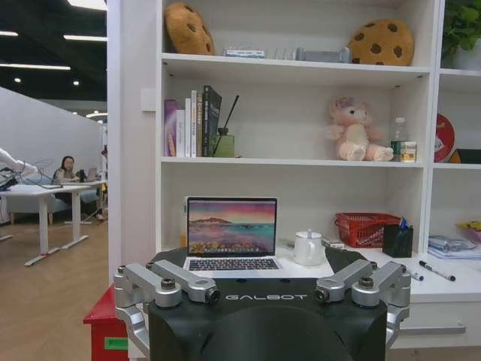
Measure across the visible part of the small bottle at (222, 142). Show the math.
Real size ~ 7.5 cm
Edges: (214, 142), (234, 142)
Apparent size = 234 - 214 = 20 px
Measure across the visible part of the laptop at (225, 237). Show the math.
Real size ~ 29.4 cm
Edges: (187, 237), (275, 237)
Apparent size = 275 - 187 = 88 px
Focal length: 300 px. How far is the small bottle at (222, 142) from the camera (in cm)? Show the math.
Distance from the camera = focal length * real size / apparent size = 300 * 7.5 / 20 = 112.5 cm
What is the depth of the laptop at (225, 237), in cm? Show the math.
Distance from the camera = focal length * real size / apparent size = 300 * 29.4 / 88 = 100.2 cm
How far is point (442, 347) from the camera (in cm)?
79.7
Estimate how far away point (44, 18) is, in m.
5.077
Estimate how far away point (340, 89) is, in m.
1.281
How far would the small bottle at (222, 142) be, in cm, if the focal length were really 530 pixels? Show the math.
Distance from the camera = focal length * real size / apparent size = 530 * 7.5 / 20 = 198.8 cm
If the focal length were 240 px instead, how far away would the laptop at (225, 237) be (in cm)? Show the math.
Distance from the camera = focal length * real size / apparent size = 240 * 29.4 / 88 = 80.2 cm
